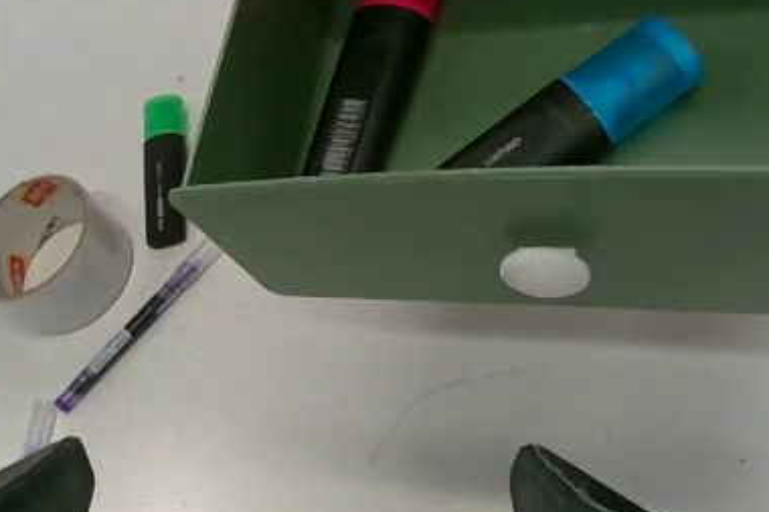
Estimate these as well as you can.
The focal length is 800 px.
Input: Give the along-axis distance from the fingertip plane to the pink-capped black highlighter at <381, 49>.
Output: 16 cm
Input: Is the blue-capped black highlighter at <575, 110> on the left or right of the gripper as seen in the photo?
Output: right
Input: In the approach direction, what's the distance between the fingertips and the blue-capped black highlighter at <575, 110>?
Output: 12 cm
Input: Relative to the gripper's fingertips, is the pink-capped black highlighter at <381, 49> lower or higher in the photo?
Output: higher
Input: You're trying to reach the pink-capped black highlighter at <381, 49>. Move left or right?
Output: right
